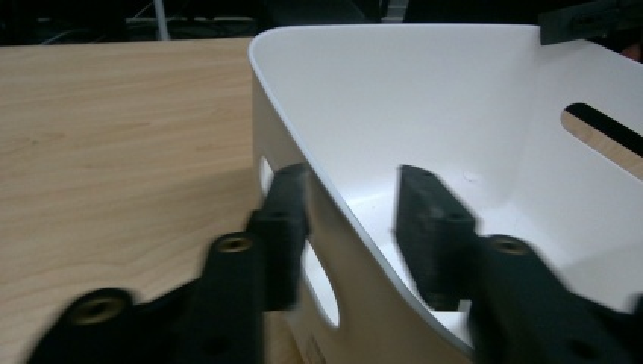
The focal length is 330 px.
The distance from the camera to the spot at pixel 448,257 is 7.3cm.
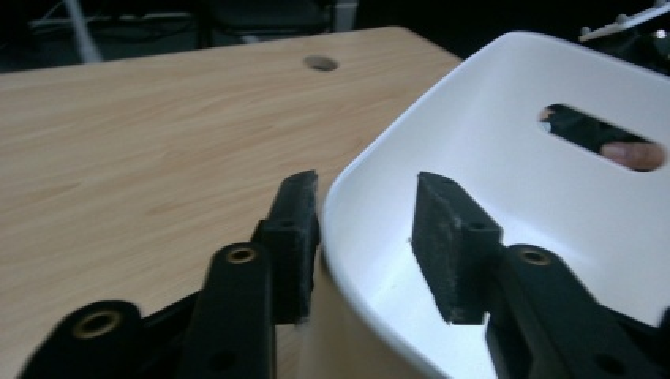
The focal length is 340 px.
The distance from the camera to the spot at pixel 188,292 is 21.8cm.
